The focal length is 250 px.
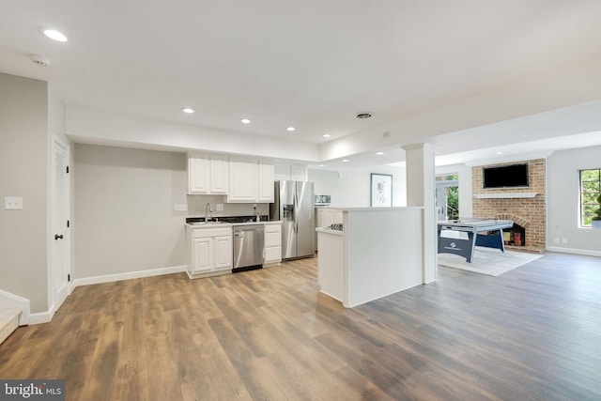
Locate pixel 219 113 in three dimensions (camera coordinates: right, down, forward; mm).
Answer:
(-1190, -1279, 3684)

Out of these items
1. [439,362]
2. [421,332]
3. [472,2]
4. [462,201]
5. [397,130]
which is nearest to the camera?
[472,2]

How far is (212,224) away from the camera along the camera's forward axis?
4.43 m

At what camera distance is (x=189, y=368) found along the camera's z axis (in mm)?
1957

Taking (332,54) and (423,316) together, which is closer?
(332,54)

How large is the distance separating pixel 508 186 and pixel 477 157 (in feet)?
3.85

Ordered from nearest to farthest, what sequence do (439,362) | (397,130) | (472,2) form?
(472,2) < (439,362) < (397,130)

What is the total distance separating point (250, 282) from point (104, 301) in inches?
75.2

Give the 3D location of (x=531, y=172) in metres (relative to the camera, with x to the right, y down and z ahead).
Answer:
(6.07, -0.74, 6.62)

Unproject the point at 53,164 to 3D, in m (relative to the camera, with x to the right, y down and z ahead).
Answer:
(-2.85, -0.41, 2.91)

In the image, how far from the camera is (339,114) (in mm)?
3732

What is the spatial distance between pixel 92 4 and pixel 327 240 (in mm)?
3174

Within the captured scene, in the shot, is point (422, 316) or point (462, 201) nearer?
point (422, 316)

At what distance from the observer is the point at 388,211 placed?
354 centimetres

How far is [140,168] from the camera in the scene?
435 cm

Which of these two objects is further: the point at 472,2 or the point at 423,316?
the point at 423,316

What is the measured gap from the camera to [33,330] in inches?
100

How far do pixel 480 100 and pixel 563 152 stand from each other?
533 cm

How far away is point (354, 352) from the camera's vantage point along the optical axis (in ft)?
7.09

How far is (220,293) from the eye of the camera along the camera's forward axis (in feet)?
11.7

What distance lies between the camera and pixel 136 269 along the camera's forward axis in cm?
430

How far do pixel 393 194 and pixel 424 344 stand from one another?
723 cm

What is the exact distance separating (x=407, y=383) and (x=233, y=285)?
282 cm
